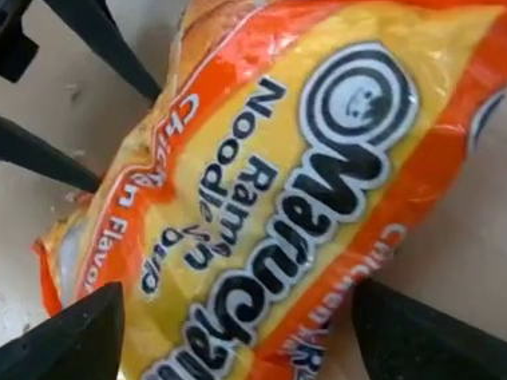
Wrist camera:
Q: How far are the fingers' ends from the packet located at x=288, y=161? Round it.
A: Roughly 4 cm.
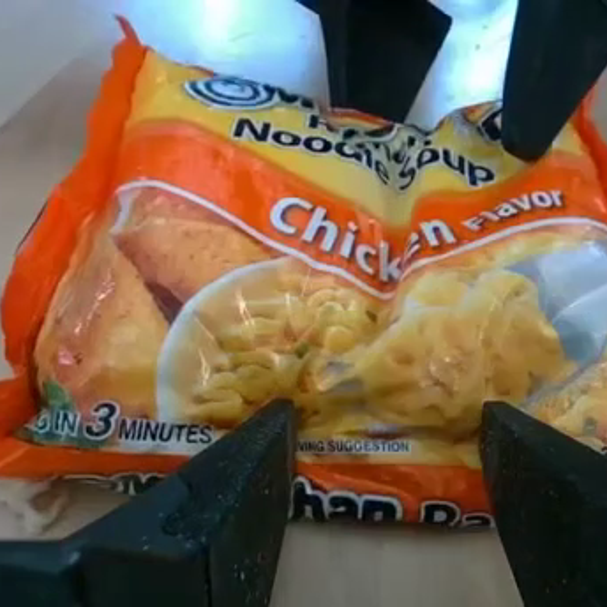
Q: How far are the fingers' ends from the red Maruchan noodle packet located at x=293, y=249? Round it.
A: Roughly 4 cm.
